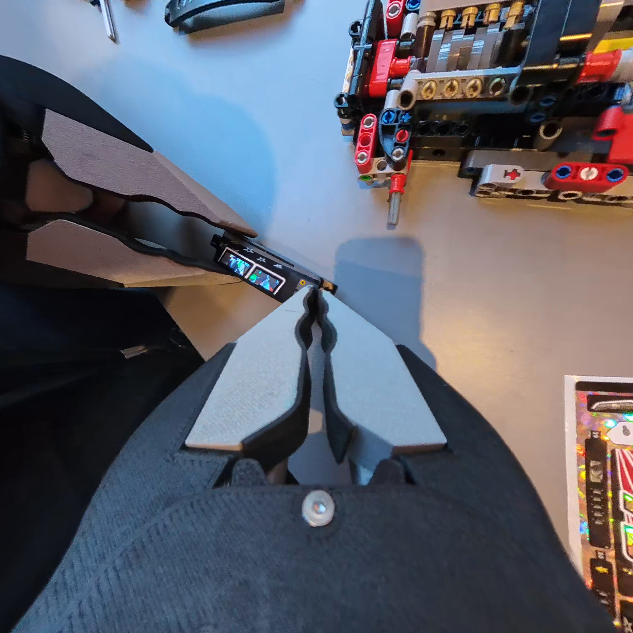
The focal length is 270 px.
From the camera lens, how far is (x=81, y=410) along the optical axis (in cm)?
16.7

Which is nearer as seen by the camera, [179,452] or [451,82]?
[179,452]

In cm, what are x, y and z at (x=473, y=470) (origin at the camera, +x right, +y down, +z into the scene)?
(3.4, 3.4, 5.9)

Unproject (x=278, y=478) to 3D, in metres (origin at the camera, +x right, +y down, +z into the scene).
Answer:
(-0.023, 0.099, 0.166)

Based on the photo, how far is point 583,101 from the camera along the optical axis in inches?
3.96

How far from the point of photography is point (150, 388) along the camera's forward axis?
0.638 feet

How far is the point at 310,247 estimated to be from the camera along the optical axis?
0.168 metres

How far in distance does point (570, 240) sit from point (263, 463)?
15.7 cm

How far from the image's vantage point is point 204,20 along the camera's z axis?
191mm

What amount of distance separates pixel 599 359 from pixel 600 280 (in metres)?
0.035

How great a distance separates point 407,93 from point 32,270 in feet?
0.622

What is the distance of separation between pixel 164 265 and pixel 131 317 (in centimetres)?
8.9

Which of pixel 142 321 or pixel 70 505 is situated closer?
pixel 70 505

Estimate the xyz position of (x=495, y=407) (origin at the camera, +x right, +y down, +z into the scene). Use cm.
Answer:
(8.9, 4.6, 13.5)

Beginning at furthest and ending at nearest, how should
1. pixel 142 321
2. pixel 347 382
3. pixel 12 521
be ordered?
pixel 142 321, pixel 12 521, pixel 347 382

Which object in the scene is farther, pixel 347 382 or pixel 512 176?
pixel 512 176

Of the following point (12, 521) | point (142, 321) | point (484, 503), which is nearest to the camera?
point (484, 503)

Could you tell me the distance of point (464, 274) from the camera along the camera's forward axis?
0.458 feet

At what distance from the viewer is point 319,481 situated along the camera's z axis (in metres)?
0.167

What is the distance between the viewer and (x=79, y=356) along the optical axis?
0.182m

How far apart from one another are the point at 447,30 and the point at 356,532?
0.177m

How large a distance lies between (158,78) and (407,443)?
0.940 ft

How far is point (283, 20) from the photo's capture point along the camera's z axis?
17.2cm
